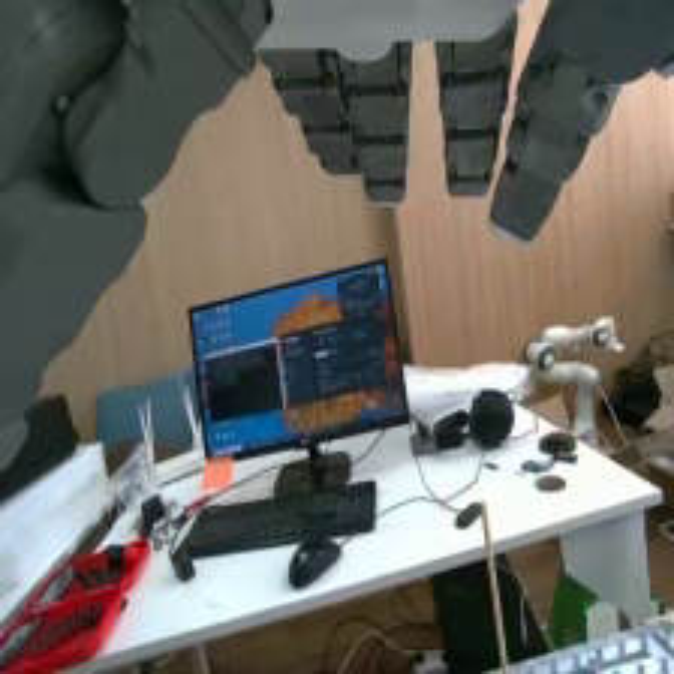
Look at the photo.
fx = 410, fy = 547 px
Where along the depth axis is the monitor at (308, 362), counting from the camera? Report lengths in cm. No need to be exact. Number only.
108
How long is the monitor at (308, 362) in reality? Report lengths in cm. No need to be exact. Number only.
53
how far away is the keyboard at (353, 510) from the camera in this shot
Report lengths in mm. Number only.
893
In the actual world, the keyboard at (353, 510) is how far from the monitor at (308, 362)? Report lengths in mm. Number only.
317
